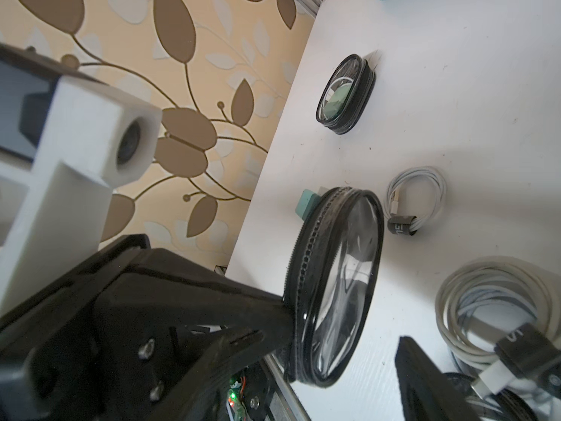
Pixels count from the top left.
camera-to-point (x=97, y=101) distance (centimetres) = 10.3
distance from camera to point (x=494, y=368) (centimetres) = 12.8
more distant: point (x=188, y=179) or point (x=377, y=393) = point (x=188, y=179)
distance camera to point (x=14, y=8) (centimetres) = 49.8
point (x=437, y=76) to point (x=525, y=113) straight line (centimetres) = 10.7
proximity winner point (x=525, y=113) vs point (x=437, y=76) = point (x=525, y=113)
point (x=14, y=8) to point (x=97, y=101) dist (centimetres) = 63.0
